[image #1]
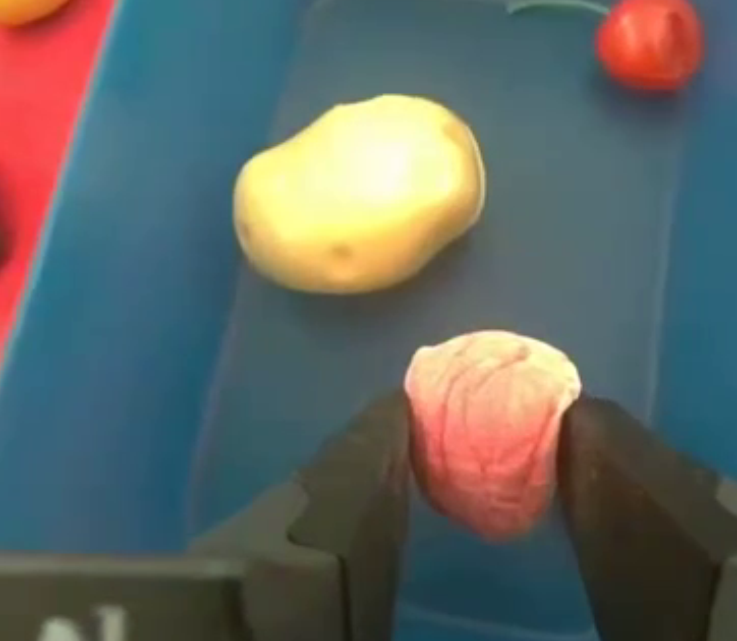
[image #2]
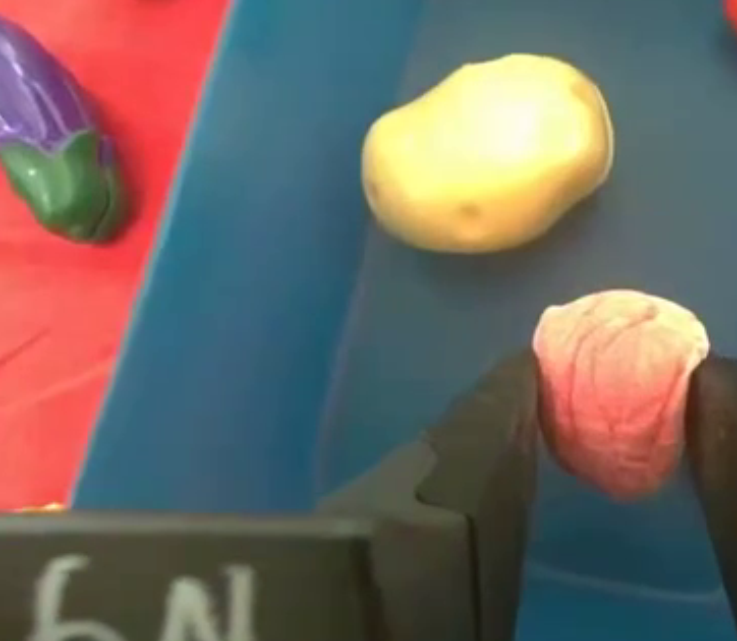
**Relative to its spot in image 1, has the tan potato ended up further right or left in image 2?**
right

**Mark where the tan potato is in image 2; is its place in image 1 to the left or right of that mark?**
left

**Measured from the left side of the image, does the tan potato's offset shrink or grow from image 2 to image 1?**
shrink

